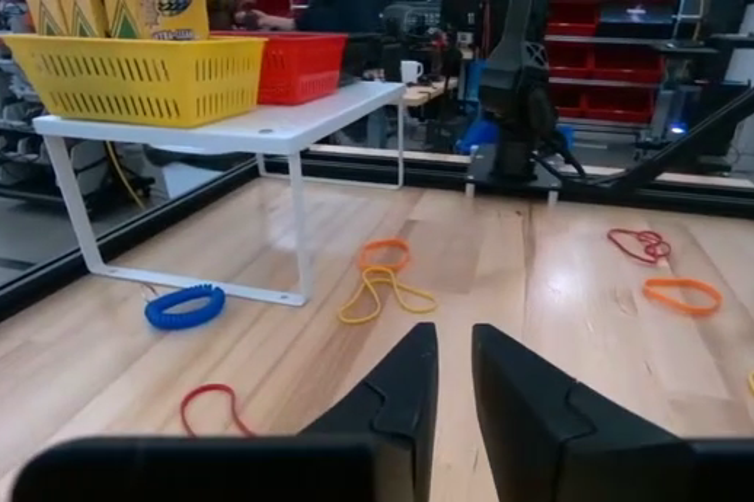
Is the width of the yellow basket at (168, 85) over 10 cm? no
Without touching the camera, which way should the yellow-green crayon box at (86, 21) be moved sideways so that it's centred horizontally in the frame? right
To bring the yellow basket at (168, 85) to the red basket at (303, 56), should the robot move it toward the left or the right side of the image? right
